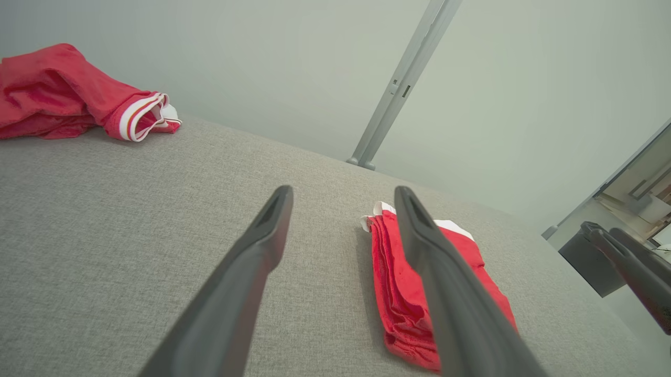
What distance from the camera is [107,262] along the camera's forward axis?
18.4cm

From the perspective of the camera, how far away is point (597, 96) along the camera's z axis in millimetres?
783

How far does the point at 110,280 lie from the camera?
176 mm

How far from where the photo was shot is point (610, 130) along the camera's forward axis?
2.830 ft

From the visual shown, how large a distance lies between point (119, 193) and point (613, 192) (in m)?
5.090

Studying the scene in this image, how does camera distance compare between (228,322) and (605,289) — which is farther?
(605,289)

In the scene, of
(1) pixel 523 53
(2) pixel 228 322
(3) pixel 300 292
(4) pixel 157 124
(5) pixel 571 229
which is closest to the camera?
(2) pixel 228 322

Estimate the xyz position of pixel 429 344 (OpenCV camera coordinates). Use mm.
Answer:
(77, 135, 205)

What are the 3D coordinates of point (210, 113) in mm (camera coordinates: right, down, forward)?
(-334, -177, 685)

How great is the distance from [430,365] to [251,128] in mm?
669

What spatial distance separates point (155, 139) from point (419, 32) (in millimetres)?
622

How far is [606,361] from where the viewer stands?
0.323m

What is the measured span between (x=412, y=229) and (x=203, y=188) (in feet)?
0.841

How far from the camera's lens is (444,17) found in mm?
621

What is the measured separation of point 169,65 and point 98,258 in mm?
586

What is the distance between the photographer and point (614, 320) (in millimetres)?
418

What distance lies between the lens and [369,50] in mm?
638

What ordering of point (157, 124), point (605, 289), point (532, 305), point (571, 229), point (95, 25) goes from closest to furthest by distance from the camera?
point (157, 124), point (532, 305), point (95, 25), point (605, 289), point (571, 229)

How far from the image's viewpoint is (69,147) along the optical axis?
0.829 feet

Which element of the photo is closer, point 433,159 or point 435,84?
point 435,84

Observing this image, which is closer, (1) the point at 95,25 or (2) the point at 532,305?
(2) the point at 532,305

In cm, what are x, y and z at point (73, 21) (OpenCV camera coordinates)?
(-58.1, -35.2, 52.9)

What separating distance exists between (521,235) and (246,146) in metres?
0.582
